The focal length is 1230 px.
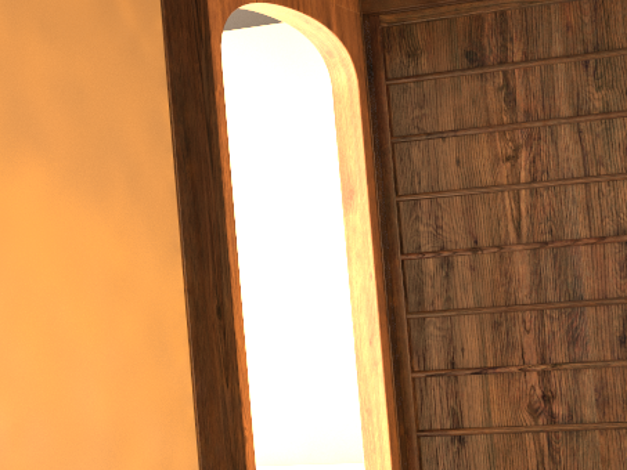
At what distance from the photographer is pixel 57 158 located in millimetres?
2415

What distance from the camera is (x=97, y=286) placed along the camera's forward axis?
2.50m

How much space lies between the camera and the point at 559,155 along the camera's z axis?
379cm

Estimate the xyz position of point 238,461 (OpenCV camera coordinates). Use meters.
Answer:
(-0.17, 0.53, 2.96)

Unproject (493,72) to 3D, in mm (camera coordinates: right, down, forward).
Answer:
(573, -520, 3871)

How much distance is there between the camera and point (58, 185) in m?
2.41

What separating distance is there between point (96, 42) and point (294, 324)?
4.84 m

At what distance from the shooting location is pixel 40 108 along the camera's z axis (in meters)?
2.38

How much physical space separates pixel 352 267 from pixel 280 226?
341 centimetres

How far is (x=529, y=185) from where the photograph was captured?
3.82m

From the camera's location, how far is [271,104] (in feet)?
24.0

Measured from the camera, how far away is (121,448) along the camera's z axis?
8.31 feet

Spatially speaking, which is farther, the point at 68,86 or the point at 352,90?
the point at 352,90

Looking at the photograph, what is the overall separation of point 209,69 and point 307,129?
14.0 ft

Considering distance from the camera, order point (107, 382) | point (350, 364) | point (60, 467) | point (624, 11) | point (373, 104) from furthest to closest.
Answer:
1. point (350, 364)
2. point (373, 104)
3. point (624, 11)
4. point (107, 382)
5. point (60, 467)

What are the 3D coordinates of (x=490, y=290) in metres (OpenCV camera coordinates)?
(0.57, 0.18, 3.89)

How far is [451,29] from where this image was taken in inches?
154

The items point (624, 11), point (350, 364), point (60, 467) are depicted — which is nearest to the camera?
point (60, 467)

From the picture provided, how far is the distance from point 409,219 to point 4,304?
77.2 inches

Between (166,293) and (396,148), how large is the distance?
4.78 feet

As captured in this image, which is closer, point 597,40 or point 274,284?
point 597,40

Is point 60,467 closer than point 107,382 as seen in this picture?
Yes

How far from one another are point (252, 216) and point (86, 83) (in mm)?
4875
